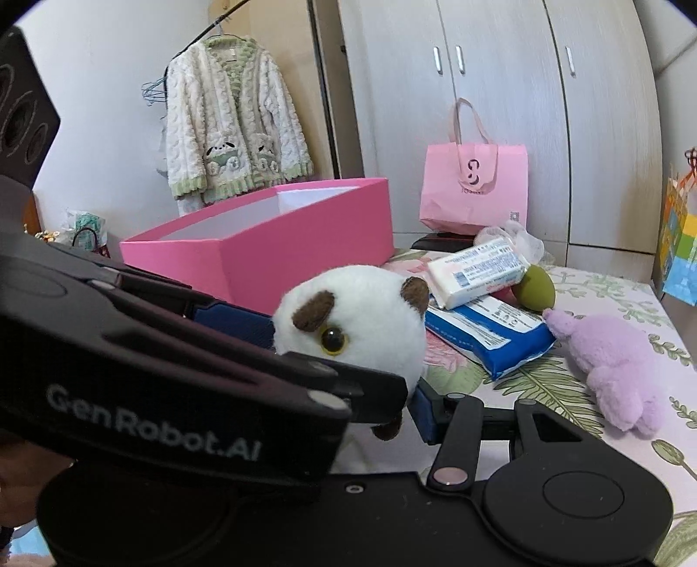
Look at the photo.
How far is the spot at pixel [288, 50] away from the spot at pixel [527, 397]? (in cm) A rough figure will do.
Looks like 148 centimetres.
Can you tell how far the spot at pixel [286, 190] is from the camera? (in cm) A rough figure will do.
49 centimetres or so.
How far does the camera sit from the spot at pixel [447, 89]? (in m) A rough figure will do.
It's roughly 0.81 metres from the lens.
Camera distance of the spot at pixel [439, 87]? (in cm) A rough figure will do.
About 82 centimetres.
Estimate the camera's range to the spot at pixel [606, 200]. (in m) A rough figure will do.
It's 0.73 metres away.
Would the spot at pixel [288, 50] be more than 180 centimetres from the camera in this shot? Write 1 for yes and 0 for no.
0
